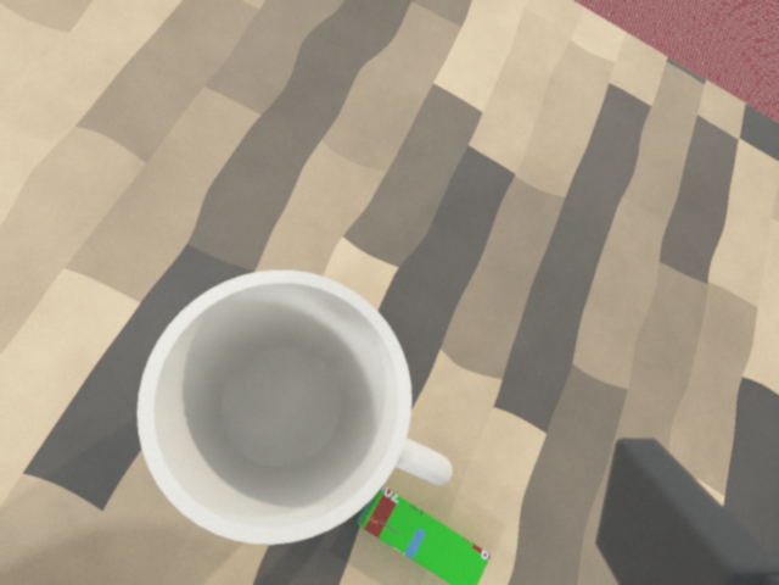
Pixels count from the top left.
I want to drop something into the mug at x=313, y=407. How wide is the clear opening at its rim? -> 7 cm.
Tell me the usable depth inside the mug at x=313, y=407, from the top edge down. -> 10 cm.
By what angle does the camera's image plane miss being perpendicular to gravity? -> 19°.
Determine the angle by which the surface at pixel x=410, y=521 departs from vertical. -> 90°.
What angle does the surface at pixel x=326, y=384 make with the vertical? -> 90°.
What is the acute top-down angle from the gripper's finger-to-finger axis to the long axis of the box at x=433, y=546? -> 31°.
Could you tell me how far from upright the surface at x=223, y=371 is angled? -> 7°.
